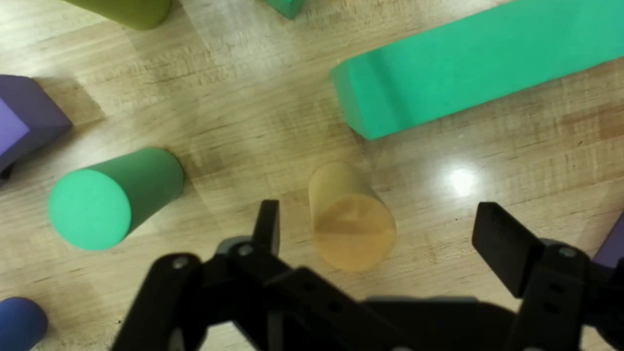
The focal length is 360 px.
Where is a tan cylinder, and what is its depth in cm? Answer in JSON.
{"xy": [355, 234], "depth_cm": 16.0}
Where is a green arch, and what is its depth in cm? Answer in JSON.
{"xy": [468, 68], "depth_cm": 15.0}
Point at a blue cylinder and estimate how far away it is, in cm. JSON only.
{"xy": [21, 322], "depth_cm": 23.5}
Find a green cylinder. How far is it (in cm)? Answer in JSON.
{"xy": [116, 197], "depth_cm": 16.1}
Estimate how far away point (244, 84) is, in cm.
22.4
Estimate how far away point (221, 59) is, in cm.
22.0
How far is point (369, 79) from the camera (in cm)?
15.1
